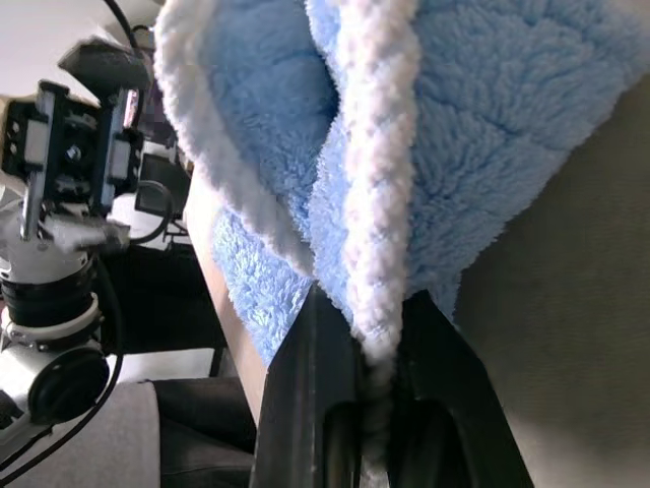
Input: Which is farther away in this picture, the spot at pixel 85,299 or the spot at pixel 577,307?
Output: spot at pixel 85,299
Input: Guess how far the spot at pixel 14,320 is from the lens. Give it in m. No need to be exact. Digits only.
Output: 0.29
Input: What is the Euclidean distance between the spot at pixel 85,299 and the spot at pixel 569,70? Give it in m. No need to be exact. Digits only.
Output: 0.34
